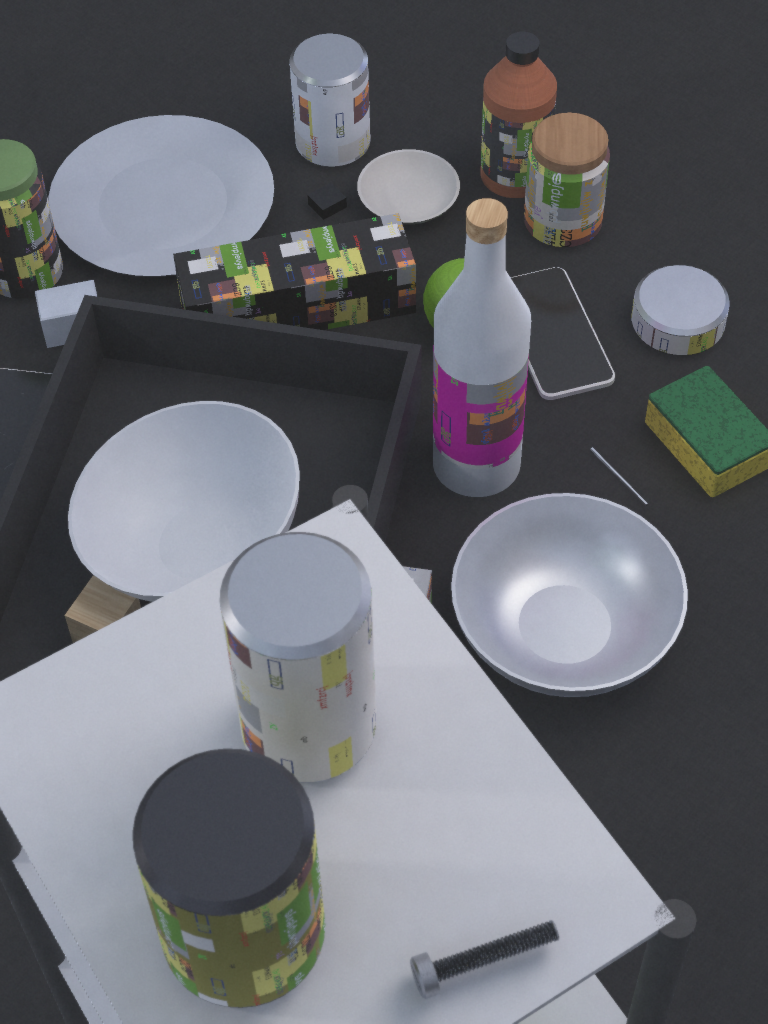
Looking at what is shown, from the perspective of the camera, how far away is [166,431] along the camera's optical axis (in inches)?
59.77

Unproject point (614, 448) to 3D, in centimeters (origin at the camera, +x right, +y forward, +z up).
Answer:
(20.0, 158.1, 5.5)

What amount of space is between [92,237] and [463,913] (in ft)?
3.423

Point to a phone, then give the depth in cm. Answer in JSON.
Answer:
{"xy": [561, 337], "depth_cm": 164.4}

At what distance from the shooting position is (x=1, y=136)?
182.0 centimetres

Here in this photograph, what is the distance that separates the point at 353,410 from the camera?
5.269 ft

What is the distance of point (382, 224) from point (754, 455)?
0.396 m

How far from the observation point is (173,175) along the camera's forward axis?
1778 mm

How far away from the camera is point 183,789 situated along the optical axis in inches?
29.40

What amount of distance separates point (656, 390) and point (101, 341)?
49.3 centimetres

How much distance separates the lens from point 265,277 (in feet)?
5.298

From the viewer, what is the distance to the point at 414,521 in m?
1.539

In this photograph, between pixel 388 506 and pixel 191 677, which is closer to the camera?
pixel 191 677

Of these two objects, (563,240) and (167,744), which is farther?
(563,240)

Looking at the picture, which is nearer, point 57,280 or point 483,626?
point 483,626

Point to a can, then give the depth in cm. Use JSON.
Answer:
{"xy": [302, 653], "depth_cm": 77.2}

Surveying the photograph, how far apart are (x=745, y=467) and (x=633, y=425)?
11.1 centimetres

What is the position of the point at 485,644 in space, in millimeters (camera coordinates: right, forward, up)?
(80, 1443, -105)

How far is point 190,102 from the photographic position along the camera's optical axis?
6.051ft
